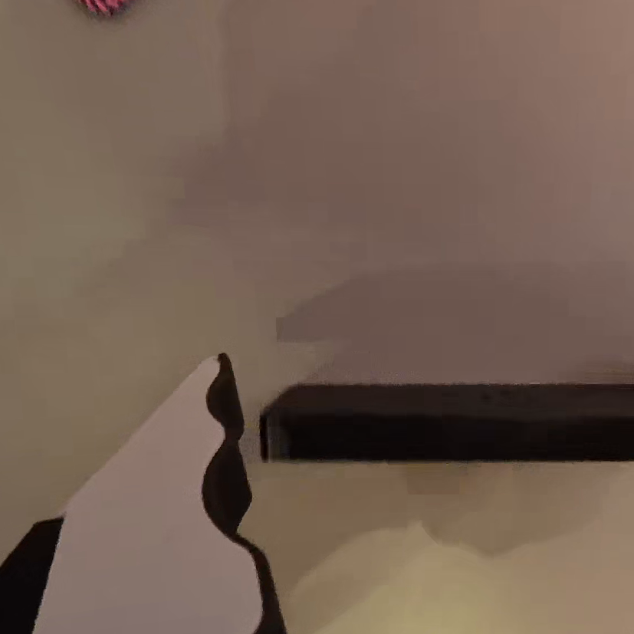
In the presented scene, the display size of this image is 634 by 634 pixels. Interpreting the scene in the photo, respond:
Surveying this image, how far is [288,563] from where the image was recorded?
18.2 cm

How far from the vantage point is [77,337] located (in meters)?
0.18

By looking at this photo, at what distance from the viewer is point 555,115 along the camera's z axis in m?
0.14

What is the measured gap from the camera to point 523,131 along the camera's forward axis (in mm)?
147

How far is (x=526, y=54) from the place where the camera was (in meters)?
0.14

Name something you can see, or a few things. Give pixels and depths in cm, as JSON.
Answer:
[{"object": "black usb hub", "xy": [473, 424], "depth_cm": 13.9}]

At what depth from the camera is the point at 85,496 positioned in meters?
0.10
